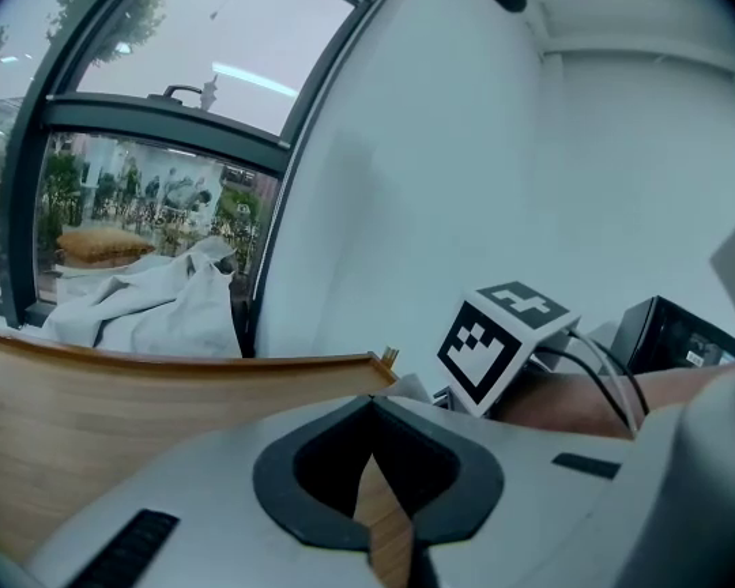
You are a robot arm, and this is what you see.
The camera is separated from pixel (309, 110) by 482 mm.
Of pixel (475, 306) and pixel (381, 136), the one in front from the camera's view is pixel (475, 306).
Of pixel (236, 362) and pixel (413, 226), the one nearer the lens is pixel (236, 362).
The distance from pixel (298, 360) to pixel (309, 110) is 678 mm.
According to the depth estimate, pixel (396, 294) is 339 mm from the camera.
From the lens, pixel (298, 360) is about 273 mm away.
